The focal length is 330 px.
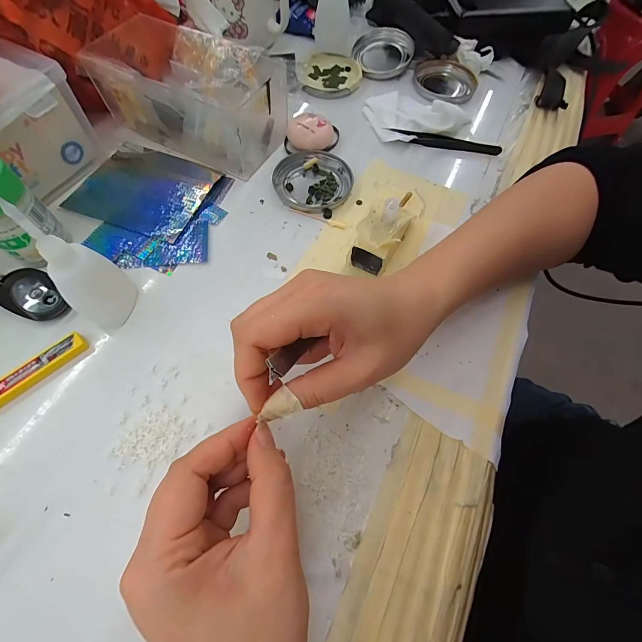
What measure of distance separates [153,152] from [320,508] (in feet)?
1.246

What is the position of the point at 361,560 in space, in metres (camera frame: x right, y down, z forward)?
(0.025, 0.149, 0.206)

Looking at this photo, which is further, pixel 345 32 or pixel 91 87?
pixel 345 32

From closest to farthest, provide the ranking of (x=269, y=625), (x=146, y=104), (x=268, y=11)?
(x=269, y=625) → (x=146, y=104) → (x=268, y=11)

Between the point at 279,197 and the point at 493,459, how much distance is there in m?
0.292

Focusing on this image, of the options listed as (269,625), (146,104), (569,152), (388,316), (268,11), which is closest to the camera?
(269,625)

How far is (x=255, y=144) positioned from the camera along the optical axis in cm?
33.7

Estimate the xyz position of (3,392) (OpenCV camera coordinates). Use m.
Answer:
(-0.224, 0.050, 0.234)

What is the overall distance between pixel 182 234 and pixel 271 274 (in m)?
0.093

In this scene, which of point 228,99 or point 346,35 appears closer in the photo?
point 228,99

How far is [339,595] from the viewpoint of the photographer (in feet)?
0.652

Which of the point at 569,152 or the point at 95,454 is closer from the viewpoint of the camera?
the point at 95,454

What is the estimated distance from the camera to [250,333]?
16.3 cm

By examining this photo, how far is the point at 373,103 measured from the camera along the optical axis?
15.52 inches

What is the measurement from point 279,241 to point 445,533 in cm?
25.8

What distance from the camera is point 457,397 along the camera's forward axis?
251 mm

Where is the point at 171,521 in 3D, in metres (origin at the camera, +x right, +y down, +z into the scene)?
(-0.061, 0.082, 0.136)

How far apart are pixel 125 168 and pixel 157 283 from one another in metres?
0.159

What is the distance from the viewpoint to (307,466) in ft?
0.745

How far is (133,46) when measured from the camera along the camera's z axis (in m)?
0.353

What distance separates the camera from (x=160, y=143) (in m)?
0.358

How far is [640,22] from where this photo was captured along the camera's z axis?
1208mm

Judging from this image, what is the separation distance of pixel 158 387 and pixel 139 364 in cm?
2.5
